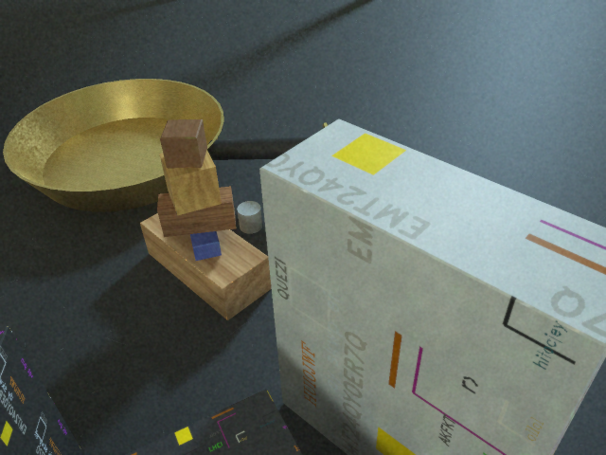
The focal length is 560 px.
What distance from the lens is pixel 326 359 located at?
0.325 metres

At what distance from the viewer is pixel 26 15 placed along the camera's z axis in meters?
1.032

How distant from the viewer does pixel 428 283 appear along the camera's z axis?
22.9 cm

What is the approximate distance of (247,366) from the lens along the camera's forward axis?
43.1cm

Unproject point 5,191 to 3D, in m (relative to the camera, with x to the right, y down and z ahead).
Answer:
(-0.330, -0.040, 0.615)

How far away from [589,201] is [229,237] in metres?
0.369

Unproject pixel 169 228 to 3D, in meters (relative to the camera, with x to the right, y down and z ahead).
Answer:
(-0.111, 0.001, 0.459)

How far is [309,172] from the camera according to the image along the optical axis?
0.868 ft

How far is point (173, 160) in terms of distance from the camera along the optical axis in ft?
1.380

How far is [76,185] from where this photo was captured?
612mm

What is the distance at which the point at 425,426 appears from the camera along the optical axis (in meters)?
0.288

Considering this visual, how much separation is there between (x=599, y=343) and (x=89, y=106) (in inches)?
26.13

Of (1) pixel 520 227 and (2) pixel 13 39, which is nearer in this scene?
(1) pixel 520 227

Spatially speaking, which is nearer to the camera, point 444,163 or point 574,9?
point 444,163

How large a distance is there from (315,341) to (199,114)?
0.441 m

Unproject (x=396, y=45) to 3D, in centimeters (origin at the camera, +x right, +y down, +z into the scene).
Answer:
(14.7, -28.6, 87.8)

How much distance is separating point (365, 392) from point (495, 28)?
78.8cm

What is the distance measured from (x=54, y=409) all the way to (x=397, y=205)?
0.249m

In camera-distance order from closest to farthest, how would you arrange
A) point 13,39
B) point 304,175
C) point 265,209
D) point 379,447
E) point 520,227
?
point 520,227 < point 304,175 < point 265,209 < point 379,447 < point 13,39

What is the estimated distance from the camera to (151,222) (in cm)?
50.5

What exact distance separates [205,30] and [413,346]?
82.3cm

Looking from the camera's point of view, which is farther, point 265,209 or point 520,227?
point 265,209

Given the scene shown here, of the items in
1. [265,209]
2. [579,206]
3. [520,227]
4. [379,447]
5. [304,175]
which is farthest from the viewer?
[579,206]
